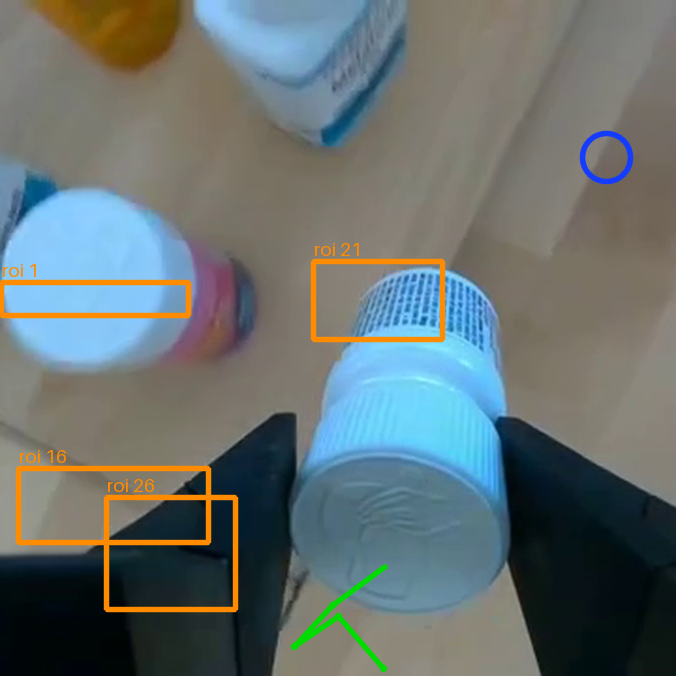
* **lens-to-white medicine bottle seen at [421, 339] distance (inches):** 4.5
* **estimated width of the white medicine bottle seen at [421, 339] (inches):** 1.2
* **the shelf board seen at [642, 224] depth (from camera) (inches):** 9.3
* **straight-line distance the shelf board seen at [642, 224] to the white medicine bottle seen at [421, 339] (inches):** 6.5
